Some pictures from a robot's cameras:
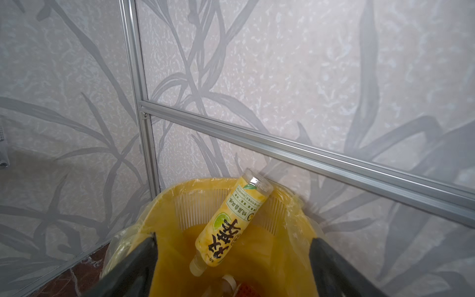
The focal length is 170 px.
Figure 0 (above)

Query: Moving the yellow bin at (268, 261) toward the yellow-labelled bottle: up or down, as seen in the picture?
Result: Up.
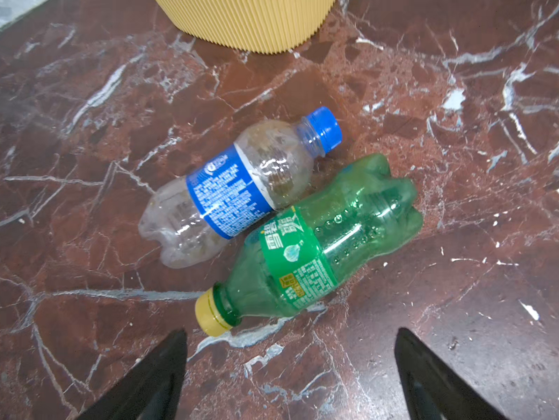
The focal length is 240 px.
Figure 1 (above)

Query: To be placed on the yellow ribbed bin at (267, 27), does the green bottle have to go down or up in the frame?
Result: Up.
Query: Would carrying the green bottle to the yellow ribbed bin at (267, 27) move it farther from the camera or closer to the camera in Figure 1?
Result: Farther.
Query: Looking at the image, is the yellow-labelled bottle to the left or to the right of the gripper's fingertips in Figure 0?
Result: Right.
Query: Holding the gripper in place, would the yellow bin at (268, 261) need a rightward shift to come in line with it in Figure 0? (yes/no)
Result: No.
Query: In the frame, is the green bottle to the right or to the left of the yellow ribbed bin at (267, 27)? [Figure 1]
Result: Right.
